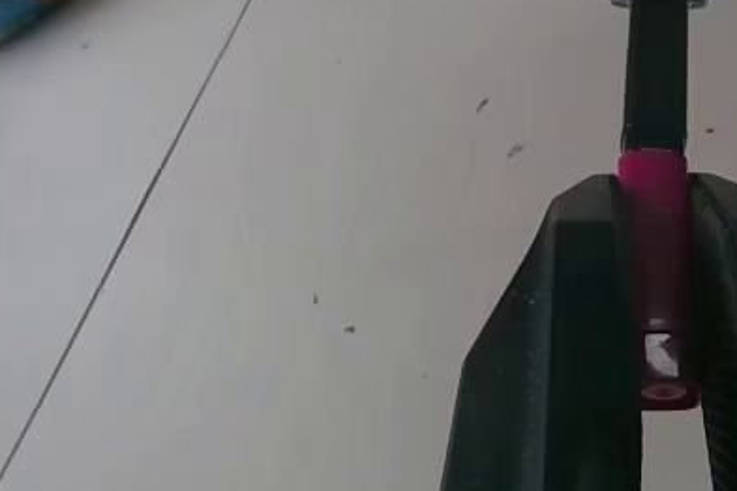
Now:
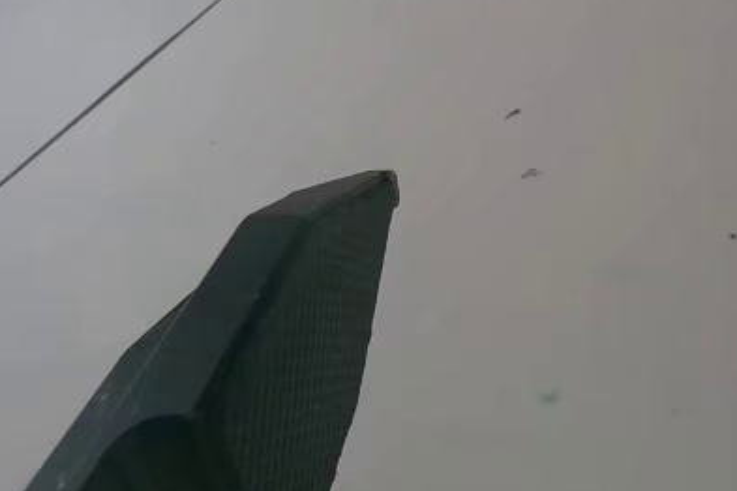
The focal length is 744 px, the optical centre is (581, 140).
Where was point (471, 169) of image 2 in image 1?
[460, 167]
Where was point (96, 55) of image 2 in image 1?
[105, 201]
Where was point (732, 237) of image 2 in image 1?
[703, 134]
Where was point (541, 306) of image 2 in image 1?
hidden
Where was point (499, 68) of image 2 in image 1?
[453, 71]
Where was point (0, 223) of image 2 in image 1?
[84, 373]
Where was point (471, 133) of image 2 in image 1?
[449, 137]
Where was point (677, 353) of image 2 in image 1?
hidden
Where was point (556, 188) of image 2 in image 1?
[538, 154]
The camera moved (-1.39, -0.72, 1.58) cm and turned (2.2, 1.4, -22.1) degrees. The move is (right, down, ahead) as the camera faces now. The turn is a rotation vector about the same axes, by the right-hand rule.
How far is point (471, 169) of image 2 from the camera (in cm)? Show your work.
Match in image 1: (460, 167)
Lens distortion: small
With the camera's turn undone = (460, 167) rotated by (-2.2, -1.4, 22.1) degrees = (435, 144)
Parallax in x = 435 - 471 = -36 px
Pixels from centre = 435 - 581 = -146 px
Depth = (focal length * move right - pixels from centre * move ahead) / parallax = (744 * (-1.39) - (-146) * 1.58) / (-36) = (-1034.16 - (-230.68)) / (-36) = -803.48 / (-36) = 22.3 cm
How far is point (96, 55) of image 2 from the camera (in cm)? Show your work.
Match in image 1: (105, 201)
Lens distortion: too large to triangulate
Depth ~ 27.0 cm
